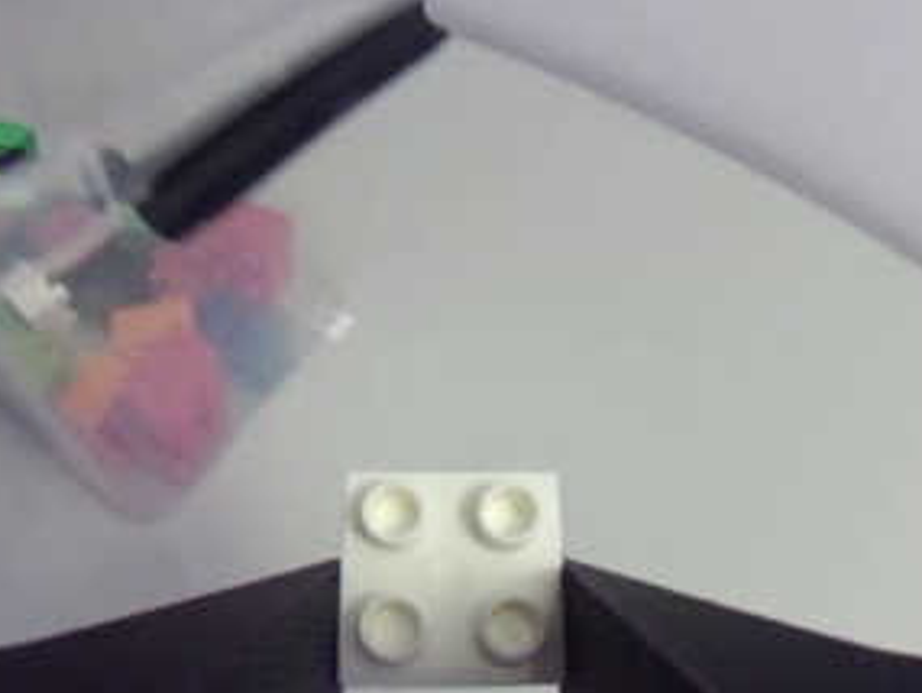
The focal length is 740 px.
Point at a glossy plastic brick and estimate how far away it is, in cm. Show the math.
Position in the image: (451, 535)
Edge pixels: (451, 474), (451, 684)
Size in the image = 684 - 474 = 210 px
Physical size: about 2.8 cm
Depth = focal length * physical size / size in the image = 740 * 2.8 / 210 = 9.9 cm
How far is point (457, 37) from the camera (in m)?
0.50
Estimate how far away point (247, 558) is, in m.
0.25
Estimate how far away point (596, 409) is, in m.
0.31
